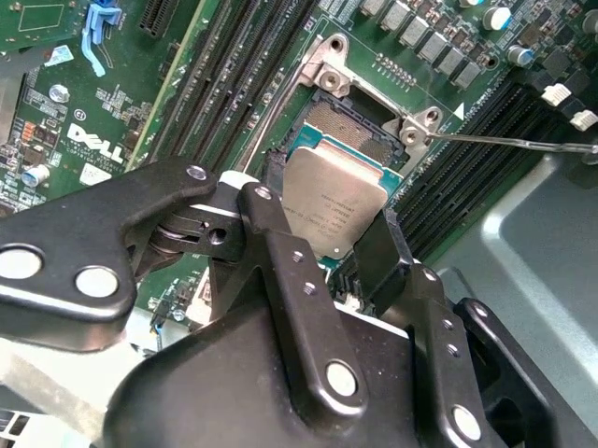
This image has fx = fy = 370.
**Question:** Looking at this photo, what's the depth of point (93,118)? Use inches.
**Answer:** Somewhere near 6.7in.

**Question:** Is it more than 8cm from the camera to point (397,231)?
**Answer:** yes

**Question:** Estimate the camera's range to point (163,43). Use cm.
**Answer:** The camera is 15.4cm from point (163,43).

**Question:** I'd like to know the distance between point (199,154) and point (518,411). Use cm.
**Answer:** About 15.5cm, straight-line.

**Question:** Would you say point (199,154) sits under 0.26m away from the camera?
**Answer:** yes

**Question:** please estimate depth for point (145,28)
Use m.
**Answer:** Roughly 0.142m.

